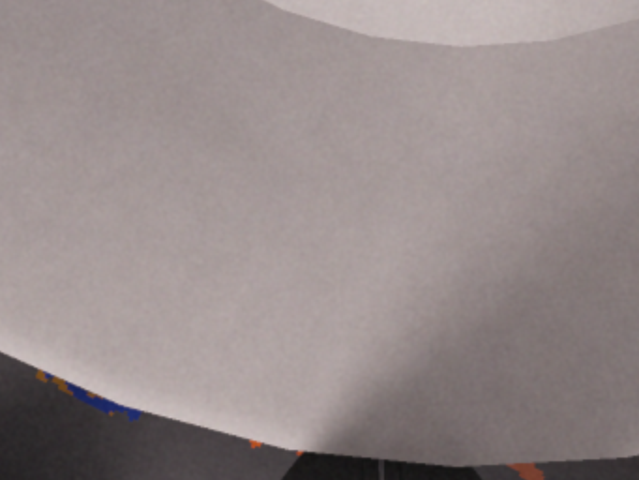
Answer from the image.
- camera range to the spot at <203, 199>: 7.9 cm
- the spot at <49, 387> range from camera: 10.0 cm
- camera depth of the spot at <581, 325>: 7.5 cm
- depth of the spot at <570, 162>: 7.7 cm
